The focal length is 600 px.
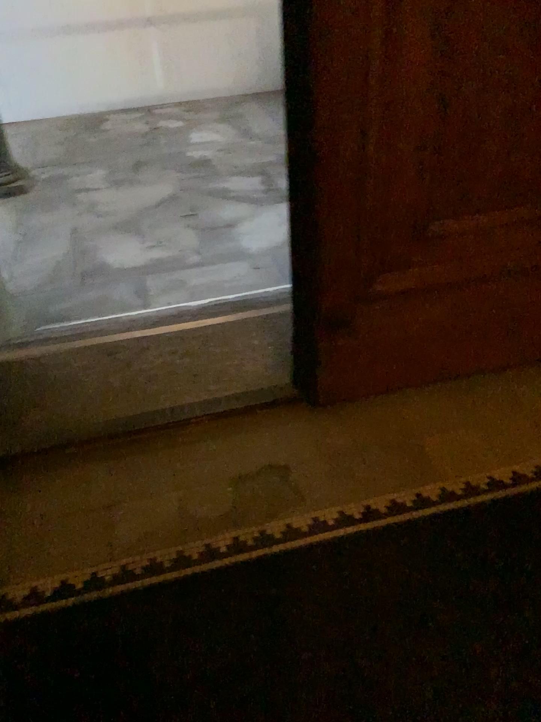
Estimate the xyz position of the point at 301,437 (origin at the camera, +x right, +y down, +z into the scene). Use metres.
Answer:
(0.11, 0.28, 2.02)

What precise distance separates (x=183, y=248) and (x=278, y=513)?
3.58m

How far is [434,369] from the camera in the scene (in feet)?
7.02

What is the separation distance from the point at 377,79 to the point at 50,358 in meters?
1.66

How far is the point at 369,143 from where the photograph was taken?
1621 millimetres

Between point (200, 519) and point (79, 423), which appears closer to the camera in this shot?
point (200, 519)

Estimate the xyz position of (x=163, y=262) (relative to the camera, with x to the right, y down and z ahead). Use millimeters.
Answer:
(-850, -730, 4797)

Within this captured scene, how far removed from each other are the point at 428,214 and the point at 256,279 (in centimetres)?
265

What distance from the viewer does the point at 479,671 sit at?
53.6 inches

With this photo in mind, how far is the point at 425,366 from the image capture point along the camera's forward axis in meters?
2.12

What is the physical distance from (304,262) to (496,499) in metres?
0.91

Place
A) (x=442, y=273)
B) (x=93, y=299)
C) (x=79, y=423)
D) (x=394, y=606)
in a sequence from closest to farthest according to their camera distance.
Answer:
1. (x=394, y=606)
2. (x=442, y=273)
3. (x=79, y=423)
4. (x=93, y=299)

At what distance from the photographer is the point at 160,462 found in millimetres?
1960

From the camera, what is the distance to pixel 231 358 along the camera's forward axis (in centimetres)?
236

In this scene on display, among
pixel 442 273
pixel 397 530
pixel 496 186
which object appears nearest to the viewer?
pixel 397 530

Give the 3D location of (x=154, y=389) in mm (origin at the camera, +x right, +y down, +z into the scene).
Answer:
(-425, 134, 2219)

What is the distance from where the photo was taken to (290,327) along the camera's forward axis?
88.4 inches

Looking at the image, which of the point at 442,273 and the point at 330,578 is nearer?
the point at 330,578

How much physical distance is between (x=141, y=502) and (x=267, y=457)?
0.42 meters

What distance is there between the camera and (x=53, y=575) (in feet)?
5.34

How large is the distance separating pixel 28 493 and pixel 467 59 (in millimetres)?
1788

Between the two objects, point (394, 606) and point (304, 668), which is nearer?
point (304, 668)

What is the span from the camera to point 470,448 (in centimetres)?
194
